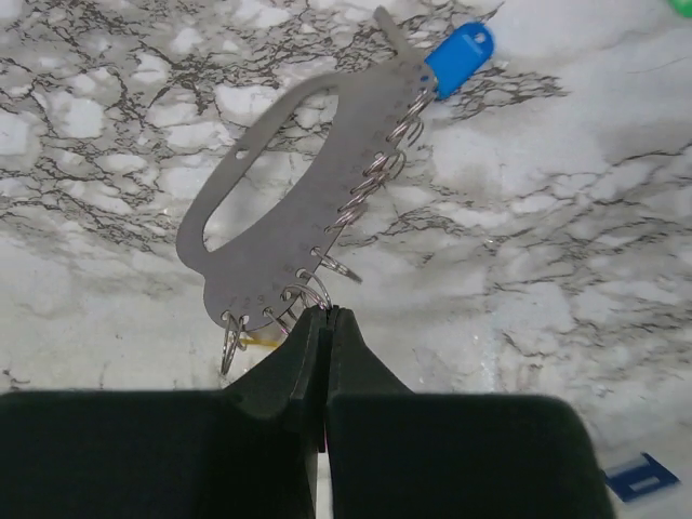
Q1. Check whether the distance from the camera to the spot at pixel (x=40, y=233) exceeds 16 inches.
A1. no

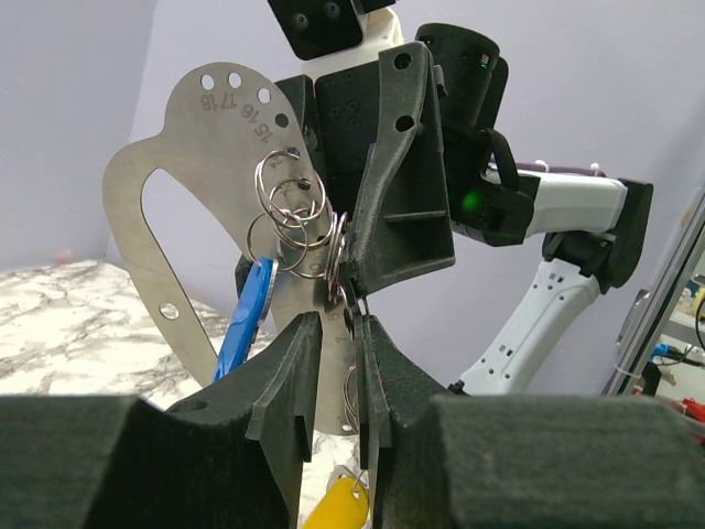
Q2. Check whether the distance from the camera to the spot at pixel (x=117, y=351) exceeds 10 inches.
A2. yes

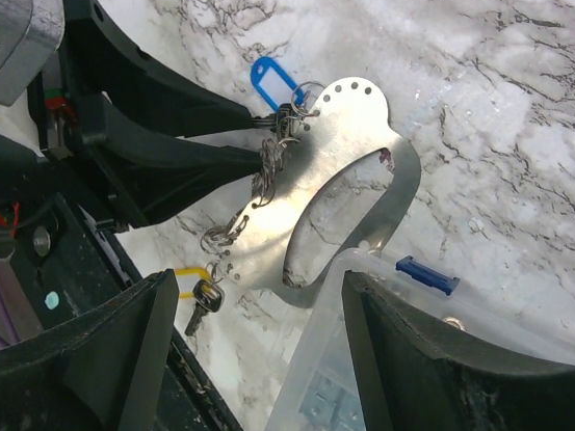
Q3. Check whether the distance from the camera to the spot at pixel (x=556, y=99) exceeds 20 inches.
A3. no

